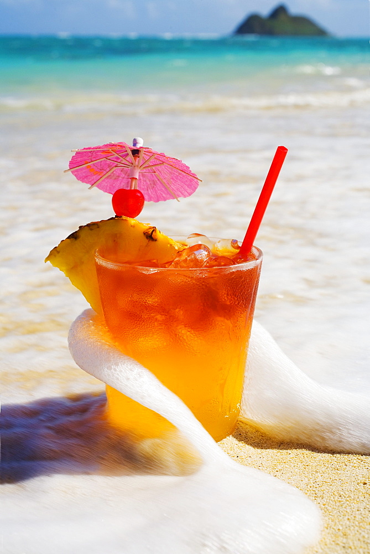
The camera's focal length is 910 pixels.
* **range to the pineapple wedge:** 51.2 cm.
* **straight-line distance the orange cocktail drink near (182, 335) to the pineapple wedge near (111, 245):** 6.6 cm.
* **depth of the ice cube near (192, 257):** 49.8 cm.
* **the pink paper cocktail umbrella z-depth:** 52.3 cm.
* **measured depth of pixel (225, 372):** 51.2 cm.
